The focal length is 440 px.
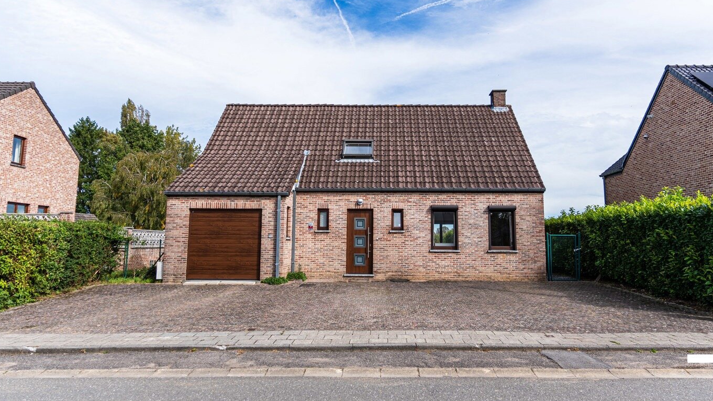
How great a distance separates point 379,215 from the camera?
49.4 feet

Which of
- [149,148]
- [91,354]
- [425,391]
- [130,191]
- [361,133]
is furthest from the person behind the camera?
[149,148]

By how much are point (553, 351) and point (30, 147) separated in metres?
23.3

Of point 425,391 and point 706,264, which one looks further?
point 706,264

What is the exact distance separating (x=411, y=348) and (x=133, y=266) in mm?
13995

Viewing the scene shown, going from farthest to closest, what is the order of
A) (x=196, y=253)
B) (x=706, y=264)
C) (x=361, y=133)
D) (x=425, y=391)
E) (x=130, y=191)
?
(x=130, y=191) > (x=361, y=133) > (x=196, y=253) > (x=706, y=264) > (x=425, y=391)

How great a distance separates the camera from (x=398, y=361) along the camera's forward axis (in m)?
6.16

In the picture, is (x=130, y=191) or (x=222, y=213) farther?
(x=130, y=191)

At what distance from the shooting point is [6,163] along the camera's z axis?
62.5 ft

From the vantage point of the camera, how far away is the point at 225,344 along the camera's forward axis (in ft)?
22.6

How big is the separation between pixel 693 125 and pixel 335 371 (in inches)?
655

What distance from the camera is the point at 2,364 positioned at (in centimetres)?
630

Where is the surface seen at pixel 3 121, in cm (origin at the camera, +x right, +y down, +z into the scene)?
(-1505, -337, 1888)

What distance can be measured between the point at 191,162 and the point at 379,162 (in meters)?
25.6

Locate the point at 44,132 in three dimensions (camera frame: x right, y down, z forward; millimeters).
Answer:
(-15259, -3331, 21682)

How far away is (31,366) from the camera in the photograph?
20.3ft

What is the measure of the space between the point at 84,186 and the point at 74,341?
41999 mm

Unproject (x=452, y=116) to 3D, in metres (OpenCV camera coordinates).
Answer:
(4.08, -3.58, 18.66)

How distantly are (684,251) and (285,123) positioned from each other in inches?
552

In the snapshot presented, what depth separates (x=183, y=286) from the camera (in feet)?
45.4

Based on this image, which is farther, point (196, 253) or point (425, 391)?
point (196, 253)

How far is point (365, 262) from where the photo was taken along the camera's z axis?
14995 mm

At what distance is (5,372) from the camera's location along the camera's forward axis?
5937mm
